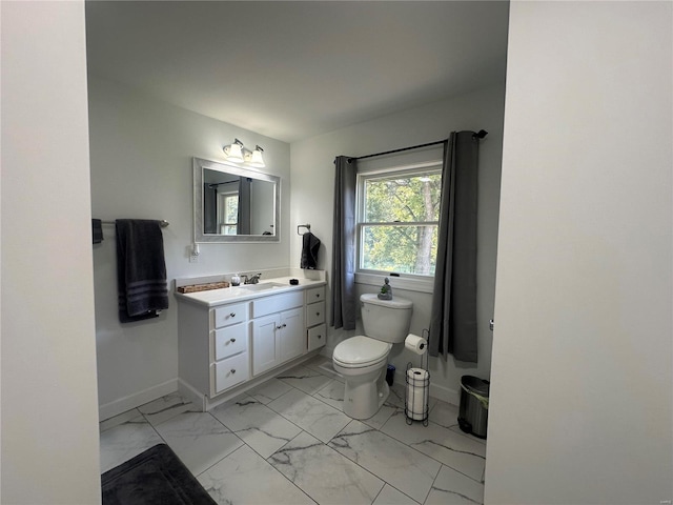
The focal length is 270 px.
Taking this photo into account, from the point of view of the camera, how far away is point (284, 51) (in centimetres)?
155

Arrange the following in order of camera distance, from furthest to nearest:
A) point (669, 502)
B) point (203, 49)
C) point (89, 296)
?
point (203, 49) → point (669, 502) → point (89, 296)

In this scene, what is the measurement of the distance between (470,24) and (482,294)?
1.66m

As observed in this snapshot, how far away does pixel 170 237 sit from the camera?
222cm

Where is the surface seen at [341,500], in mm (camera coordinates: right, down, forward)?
(24, 1262, 1373)

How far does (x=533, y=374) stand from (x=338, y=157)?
2287mm

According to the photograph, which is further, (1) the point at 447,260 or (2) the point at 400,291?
(2) the point at 400,291

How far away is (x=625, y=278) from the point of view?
676mm

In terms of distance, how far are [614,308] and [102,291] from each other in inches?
105

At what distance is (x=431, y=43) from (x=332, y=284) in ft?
6.42

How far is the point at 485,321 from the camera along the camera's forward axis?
2023mm

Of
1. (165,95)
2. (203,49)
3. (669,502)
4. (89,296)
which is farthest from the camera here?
(165,95)

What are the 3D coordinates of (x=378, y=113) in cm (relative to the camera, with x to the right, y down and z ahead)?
(36, -122, 236)

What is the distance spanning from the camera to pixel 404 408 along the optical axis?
83.7 inches

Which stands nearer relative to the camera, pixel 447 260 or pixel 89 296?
pixel 89 296

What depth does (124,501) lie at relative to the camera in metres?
1.15

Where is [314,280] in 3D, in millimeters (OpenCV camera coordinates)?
(-237, 307, 2969)

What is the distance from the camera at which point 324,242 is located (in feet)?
9.50

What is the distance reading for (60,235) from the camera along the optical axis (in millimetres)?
508

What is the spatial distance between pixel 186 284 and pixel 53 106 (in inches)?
79.8

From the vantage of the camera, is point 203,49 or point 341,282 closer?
point 203,49

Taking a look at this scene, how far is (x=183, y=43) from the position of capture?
1491 mm

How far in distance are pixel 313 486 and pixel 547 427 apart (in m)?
1.23
